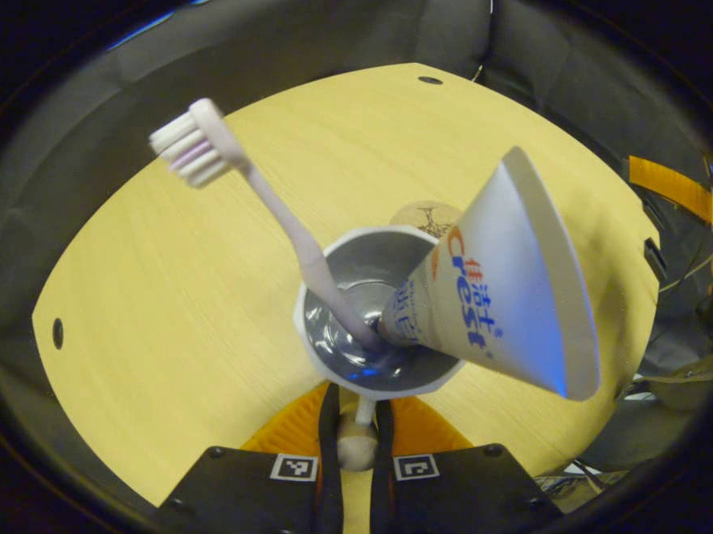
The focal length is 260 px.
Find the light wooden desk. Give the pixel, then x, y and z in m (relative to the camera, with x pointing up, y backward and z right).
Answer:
[173, 307], at (-0.042, -0.200, -0.177)

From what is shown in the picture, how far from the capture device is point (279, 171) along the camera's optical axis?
0.878 ft

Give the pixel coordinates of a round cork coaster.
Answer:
[428,216]

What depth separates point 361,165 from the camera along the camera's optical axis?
0.874 ft

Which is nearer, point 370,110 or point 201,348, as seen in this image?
point 201,348

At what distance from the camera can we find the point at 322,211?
24.1cm

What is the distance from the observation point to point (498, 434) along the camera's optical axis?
15.4 cm

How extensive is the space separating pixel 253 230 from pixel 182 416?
218mm

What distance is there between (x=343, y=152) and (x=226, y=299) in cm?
22.6

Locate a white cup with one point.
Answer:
(370, 315)

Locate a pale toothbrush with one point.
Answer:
(306, 250)

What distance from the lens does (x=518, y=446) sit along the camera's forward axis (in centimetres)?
14.7

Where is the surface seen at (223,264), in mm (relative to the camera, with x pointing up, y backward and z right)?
(4, -218, -125)

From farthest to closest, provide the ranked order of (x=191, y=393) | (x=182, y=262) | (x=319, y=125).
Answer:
1. (x=319, y=125)
2. (x=182, y=262)
3. (x=191, y=393)

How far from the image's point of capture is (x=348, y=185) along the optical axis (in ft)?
0.831

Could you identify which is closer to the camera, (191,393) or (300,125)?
(191,393)

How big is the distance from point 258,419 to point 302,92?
53.8 cm

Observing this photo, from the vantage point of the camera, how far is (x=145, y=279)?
21.2 centimetres

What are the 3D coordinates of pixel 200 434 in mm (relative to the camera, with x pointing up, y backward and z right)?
(-169, -151, -140)

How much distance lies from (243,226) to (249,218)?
11mm

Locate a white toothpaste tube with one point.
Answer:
(502, 295)

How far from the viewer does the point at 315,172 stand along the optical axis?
265 millimetres
